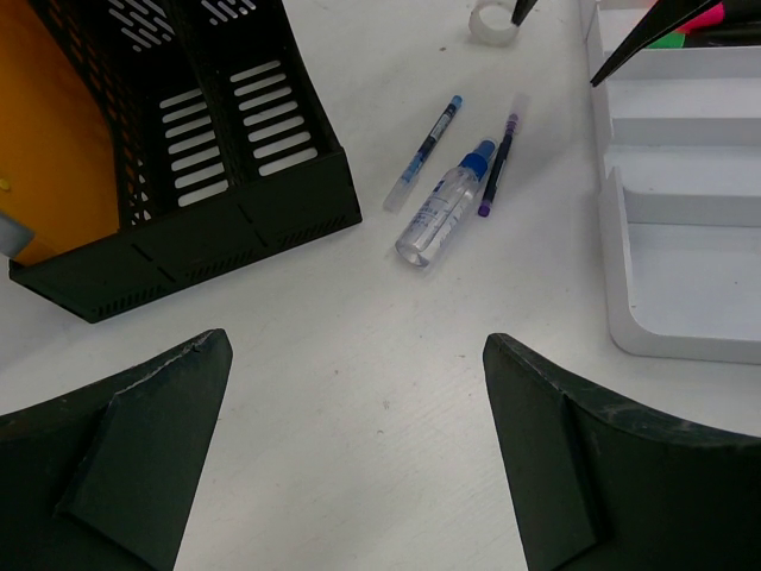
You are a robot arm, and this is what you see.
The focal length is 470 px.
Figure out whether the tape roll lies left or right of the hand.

right

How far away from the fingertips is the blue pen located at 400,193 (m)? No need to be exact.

0.28

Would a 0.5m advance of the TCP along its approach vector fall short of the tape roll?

No

